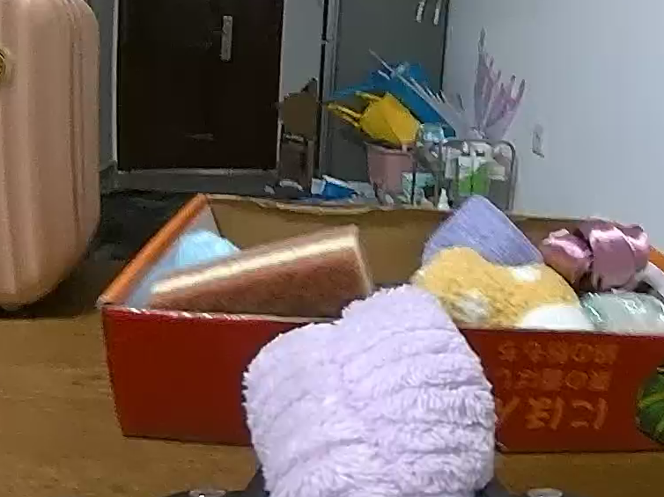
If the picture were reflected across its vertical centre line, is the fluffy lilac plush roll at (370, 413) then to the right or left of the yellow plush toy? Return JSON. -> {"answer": "right"}
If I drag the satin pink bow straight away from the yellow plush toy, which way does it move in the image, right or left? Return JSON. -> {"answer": "right"}
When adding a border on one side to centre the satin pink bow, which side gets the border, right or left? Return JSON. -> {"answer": "right"}
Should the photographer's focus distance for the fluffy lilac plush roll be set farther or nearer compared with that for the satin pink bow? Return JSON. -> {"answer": "nearer"}
